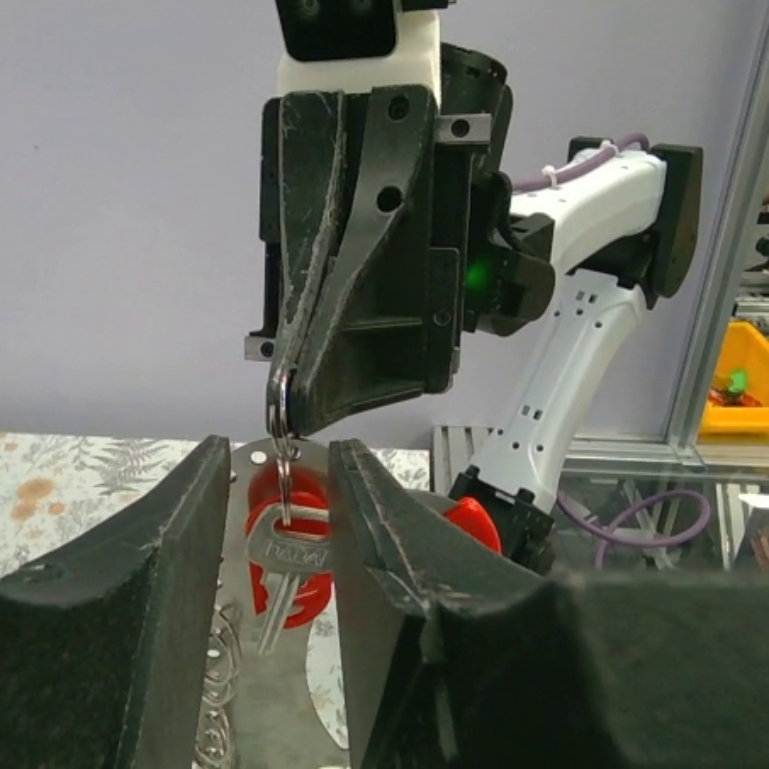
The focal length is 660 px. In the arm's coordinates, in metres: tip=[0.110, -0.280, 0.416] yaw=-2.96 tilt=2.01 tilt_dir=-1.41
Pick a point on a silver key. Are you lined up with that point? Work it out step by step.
Silver key: pixel (292, 555)
Going straight down, the gripper lands at: (277, 490)
Gap right in the picture: about 0.003 m
Gap up in the picture: about -0.007 m
Picture right, in the arm's axes = (cos(yaw), sin(yaw)) = (cos(-2.96), sin(-2.96)) = (-0.984, -0.181)
Picture up, in the arm's axes = (-sin(yaw), cos(yaw)) = (0.181, -0.984)
Move = gap right * picture right + gap up * picture up = 0.003 * (-0.984, -0.181) + (-0.007) * (0.181, -0.984) = (-0.004, 0.006) m
Goal = tip + move = (0.110, -0.280) + (-0.004, 0.006) = (0.106, -0.274) m
Length of the move = sqrt((-0.004)^2 + 0.006^2) = 0.007 m
Lined up (within 0.02 m)? 0.007 < 0.02, so yes
